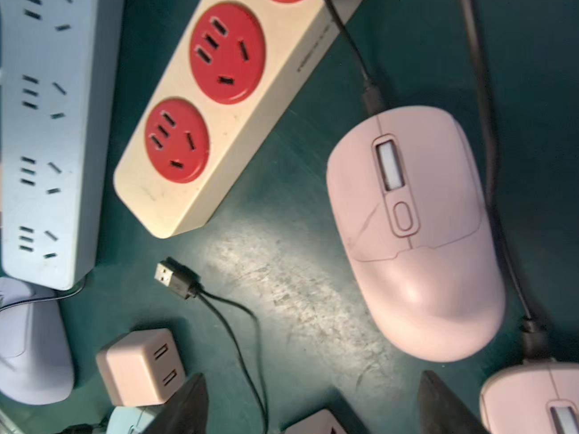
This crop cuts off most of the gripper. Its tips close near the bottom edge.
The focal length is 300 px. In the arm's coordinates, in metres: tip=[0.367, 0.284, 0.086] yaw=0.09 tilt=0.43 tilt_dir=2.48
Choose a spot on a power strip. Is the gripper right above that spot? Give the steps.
Power strip: at (174, 178)
Where the gripper would land: (358, 303)
Offset right in the image: about -0.086 m
Offset up in the image: about 0.062 m
Image right, in the arm's axes = (cos(yaw), sin(yaw)) = (cos(0.09), sin(0.09)) = (0.996, 0.090)
Image up, in the arm's axes = (-sin(yaw), cos(yaw)) = (-0.090, 0.996)
Move = offset right * image right + offset up * image up = -0.086 * (0.996, 0.090) + 0.062 * (-0.090, 0.996) = (-0.091, 0.054) m
Target = tip + move = (0.367, 0.284) + (-0.091, 0.054) = (0.276, 0.338) m
Length of the move = sqrt((-0.091)^2 + 0.054^2) = 0.106 m
Lined up (within 0.02 m)? 0.106 >= 0.02, so no
